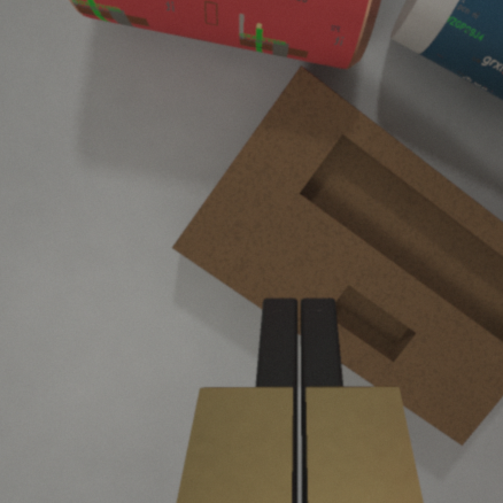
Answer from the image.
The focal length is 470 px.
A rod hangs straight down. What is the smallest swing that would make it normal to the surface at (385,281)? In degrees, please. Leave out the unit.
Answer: 0
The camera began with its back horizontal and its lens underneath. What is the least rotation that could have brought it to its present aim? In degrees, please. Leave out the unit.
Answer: 12
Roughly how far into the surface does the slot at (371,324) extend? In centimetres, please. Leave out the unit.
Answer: 1.1
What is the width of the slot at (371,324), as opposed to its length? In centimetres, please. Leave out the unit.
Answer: 1.9
